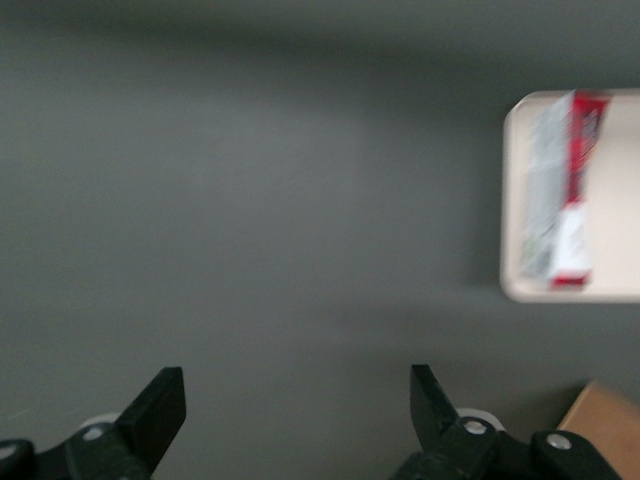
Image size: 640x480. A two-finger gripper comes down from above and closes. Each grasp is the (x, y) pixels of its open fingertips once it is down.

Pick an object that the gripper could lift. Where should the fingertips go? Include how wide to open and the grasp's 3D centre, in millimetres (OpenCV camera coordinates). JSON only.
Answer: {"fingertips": [[526, 218], [586, 208]], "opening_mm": 67, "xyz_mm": [265, -36, 438]}

